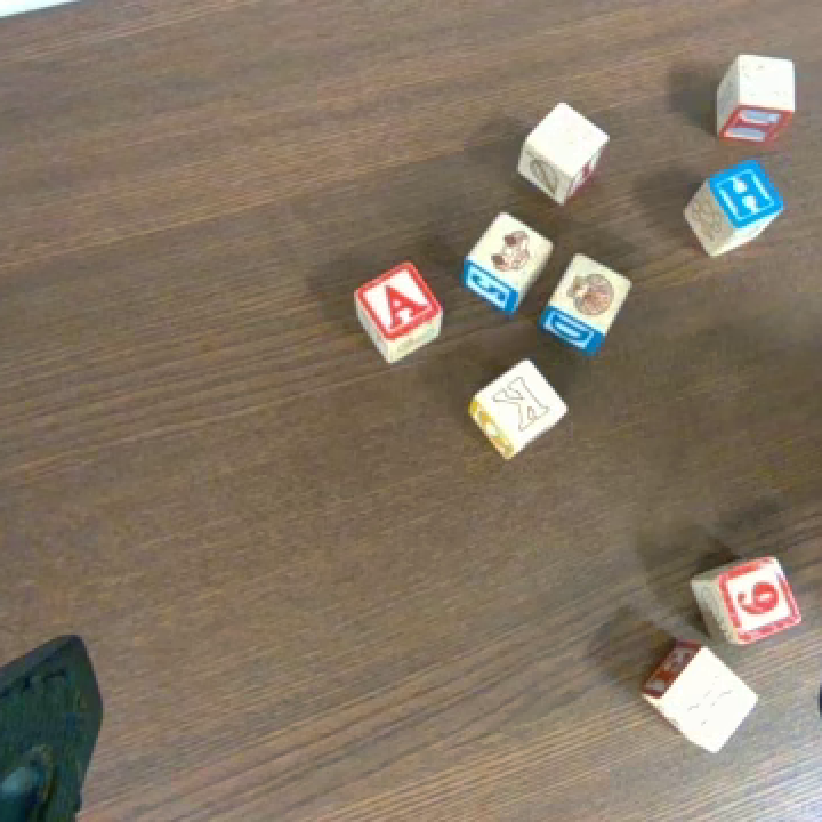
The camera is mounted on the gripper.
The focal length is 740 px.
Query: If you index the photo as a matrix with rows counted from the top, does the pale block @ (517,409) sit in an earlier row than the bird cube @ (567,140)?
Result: no
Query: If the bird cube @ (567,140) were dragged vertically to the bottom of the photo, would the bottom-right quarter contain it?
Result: yes
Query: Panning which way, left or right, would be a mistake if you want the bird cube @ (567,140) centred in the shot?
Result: left
